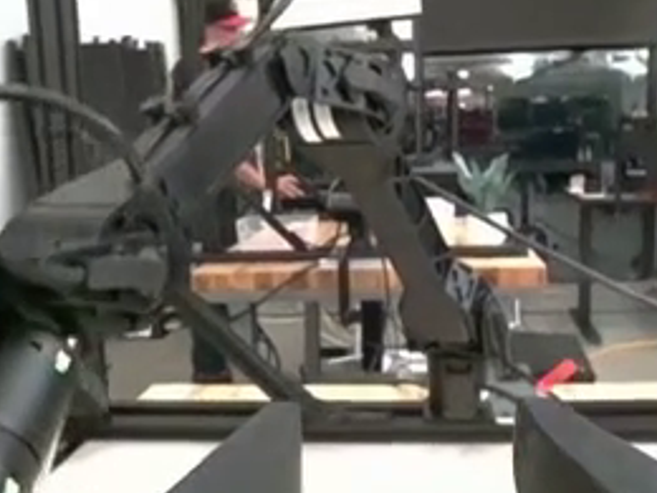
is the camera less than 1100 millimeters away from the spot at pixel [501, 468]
Yep.
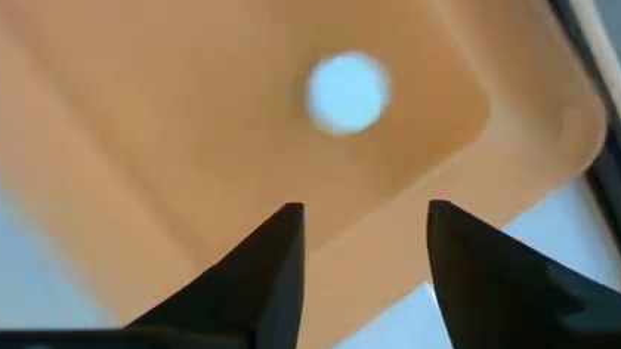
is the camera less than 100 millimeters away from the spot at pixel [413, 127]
Nope.
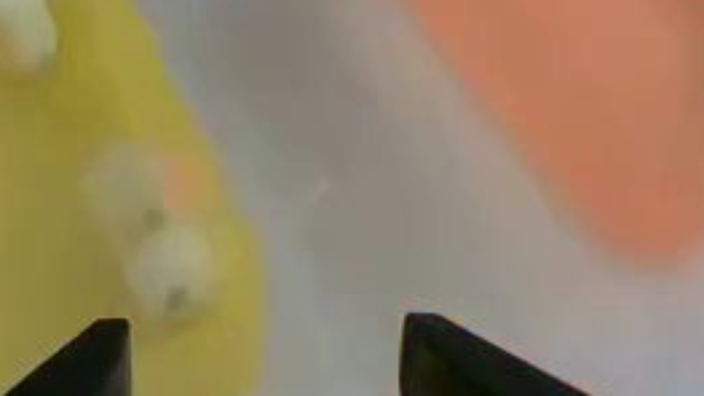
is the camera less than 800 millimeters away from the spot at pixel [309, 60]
Yep.
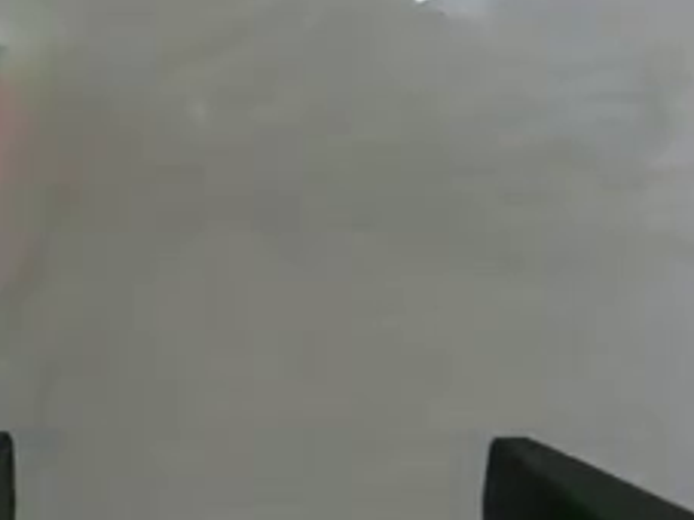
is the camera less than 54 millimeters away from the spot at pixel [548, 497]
Nope.
